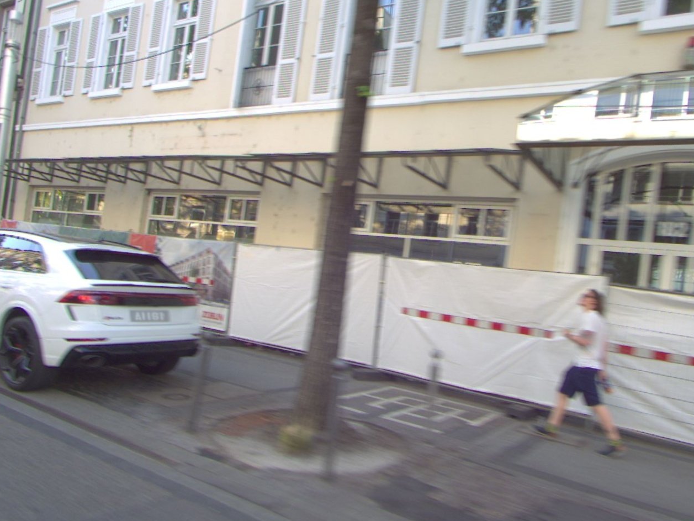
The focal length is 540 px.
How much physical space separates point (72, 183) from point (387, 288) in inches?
442

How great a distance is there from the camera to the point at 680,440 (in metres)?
6.30

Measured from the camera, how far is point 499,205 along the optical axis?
353 inches

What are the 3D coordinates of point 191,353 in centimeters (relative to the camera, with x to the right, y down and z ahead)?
(-197, 115, 706)

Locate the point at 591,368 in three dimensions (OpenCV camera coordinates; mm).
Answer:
(2802, 1186, 6021)

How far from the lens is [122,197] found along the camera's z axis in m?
14.6

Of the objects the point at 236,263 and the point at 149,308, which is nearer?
the point at 149,308

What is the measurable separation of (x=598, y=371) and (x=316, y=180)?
6569 mm

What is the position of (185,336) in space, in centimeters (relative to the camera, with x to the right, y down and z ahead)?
(-197, 91, 681)

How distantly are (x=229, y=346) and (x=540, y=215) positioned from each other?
20.7 ft

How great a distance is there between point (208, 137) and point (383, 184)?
5.08 metres

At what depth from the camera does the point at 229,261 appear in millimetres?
11099

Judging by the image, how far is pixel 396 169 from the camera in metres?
9.97

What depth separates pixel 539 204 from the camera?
8.41m

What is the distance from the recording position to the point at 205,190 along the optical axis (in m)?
13.0

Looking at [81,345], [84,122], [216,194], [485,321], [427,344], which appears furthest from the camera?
[84,122]

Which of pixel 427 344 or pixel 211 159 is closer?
pixel 427 344

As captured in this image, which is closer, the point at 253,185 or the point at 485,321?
the point at 485,321

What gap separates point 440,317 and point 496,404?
1522mm

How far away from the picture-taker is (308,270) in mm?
9864

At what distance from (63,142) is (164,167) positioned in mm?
6962

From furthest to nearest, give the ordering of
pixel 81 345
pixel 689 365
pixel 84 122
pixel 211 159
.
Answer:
pixel 84 122 > pixel 211 159 > pixel 689 365 > pixel 81 345

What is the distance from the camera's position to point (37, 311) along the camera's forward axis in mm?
5966
